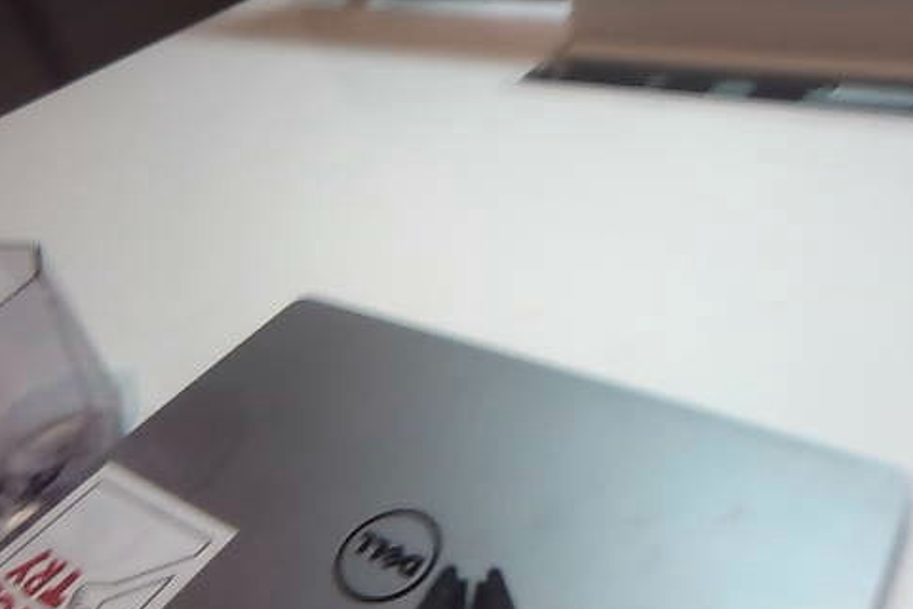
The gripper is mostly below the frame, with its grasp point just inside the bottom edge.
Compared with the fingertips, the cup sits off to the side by 22.8 centimeters left.
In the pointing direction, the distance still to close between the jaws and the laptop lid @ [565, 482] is 18.2 centimeters.
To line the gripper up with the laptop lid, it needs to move 0.9 centimeters right.
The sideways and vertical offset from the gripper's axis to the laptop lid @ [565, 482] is 0.9 centimeters right and 16.7 centimeters down.
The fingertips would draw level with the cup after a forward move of 22.5 centimeters.
